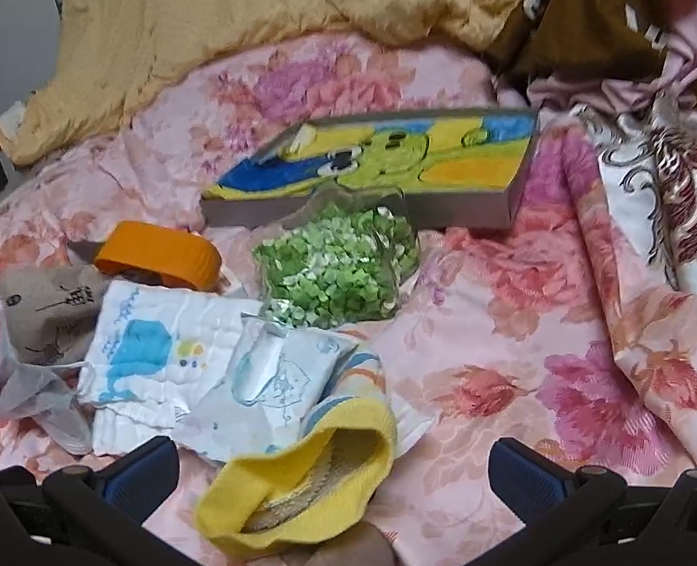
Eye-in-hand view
Q: For this image, determine the depth of the surface at x=56, y=101. In cm, please.
A: 83.6
Q: For this image, determine the depth of the surface at x=551, y=66. In cm, please.
A: 53.5
Q: For this image, determine the depth of the surface at x=592, y=501. In cm, please.
A: 7.4
Q: For this image, determine the depth of the surface at x=400, y=156. In cm, please.
A: 59.2
Q: For this image, determine the depth of the surface at x=457, y=156. In cm, please.
A: 55.6
